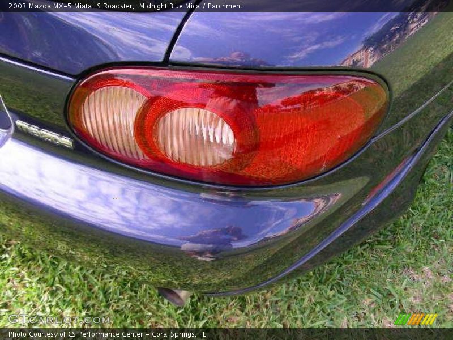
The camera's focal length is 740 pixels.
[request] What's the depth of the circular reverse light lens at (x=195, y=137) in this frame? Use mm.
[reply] Maybe 877 millimeters.
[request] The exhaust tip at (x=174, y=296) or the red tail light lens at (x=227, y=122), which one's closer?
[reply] The red tail light lens is nearer the lens.
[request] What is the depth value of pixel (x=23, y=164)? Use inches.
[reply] The depth is 38.6 inches.
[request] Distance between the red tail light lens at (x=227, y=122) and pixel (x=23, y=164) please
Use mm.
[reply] Close to 298 millimeters.
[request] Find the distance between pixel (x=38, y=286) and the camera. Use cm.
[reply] 129.7 centimeters from the camera.
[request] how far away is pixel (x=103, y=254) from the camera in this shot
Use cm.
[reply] Looks like 99.9 centimeters.
